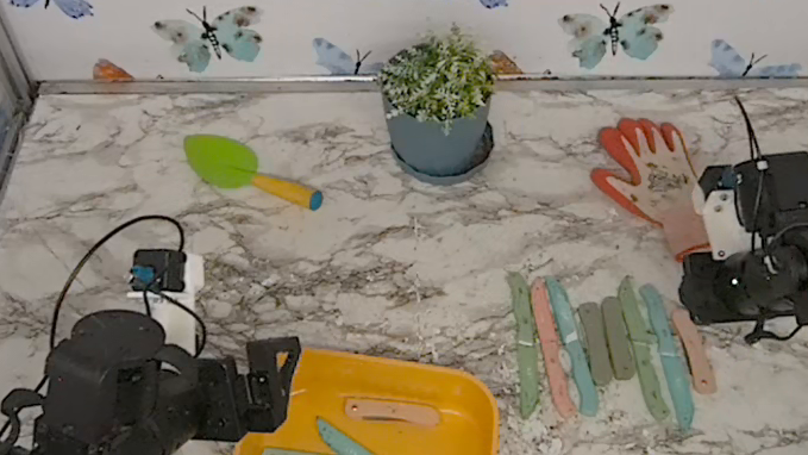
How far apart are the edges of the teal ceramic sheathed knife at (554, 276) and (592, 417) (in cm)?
16.3
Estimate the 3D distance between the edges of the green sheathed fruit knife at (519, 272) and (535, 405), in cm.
15.3
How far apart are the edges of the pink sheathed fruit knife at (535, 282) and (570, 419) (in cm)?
16.0
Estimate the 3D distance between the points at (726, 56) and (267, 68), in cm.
64.2
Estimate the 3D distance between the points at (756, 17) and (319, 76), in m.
0.59
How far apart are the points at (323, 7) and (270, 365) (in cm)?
64.1
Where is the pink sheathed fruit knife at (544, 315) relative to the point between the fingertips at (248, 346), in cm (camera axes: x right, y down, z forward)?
28.8, 1.3, 24.6
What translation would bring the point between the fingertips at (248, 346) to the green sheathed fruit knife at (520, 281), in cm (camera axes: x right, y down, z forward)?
26.6, -2.0, 28.1
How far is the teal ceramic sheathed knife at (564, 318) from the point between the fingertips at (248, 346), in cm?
39.6
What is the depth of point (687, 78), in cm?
128.0
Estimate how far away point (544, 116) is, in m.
1.21
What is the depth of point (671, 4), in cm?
119.7
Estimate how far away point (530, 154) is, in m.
1.16
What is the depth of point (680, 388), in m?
0.95
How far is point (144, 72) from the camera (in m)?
1.27
